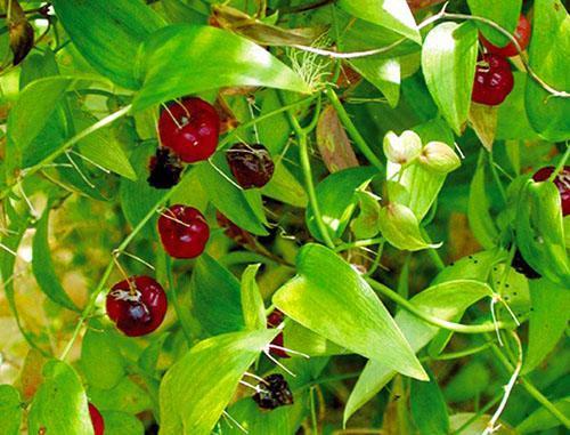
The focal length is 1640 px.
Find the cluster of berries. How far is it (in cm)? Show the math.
Position in the image: (498, 67)
Edges: (480, 103), (524, 16)
Size in pixels = sqrt((524 - 480)^2 + (103 - 16)^2) = 97 px
Actual size ≈ 1.5 cm
Distance = focal length * actual size / size in pixels = 1640 * 1.5 / 97 = 25.4 cm
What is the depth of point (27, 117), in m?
0.214
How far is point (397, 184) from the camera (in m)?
0.230
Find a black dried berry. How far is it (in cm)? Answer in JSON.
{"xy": [250, 164], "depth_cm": 24.5}
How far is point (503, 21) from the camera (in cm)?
23.7
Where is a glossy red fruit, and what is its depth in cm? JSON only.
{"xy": [189, 129], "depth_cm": 23.2}
